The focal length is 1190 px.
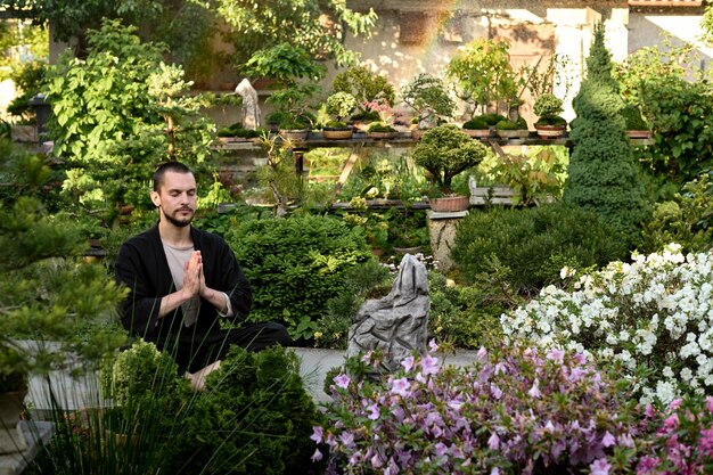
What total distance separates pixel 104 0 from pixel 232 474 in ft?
48.8

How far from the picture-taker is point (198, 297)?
6.27m

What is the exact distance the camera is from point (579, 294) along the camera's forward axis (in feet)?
20.6

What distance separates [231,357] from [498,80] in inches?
321

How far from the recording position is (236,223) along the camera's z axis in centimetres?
1086

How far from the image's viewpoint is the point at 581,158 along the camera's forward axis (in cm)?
1140

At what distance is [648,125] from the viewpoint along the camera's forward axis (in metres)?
12.1

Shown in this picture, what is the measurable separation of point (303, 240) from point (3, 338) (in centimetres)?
584

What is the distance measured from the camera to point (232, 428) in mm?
5156

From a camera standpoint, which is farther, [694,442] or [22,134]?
[22,134]

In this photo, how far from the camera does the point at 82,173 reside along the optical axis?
11883 mm

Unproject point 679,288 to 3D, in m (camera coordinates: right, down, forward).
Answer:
(1.71, 0.27, 6.30)

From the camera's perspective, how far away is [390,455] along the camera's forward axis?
483cm

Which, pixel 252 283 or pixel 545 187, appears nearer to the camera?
pixel 252 283

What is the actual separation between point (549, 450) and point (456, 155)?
6.72 metres

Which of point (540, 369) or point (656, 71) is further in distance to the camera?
point (656, 71)

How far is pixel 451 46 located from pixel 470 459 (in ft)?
54.8

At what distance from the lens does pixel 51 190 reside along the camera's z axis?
938 centimetres

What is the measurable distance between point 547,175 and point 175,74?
391cm

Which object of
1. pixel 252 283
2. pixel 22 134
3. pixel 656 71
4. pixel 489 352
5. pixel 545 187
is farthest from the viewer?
pixel 22 134

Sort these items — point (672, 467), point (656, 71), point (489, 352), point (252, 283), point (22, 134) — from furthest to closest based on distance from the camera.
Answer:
point (22, 134) → point (656, 71) → point (252, 283) → point (489, 352) → point (672, 467)

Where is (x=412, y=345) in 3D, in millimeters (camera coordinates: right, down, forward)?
(295, 566, 6207)

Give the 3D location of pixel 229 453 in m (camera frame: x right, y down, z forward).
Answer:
(-0.54, 0.92, 5.02)
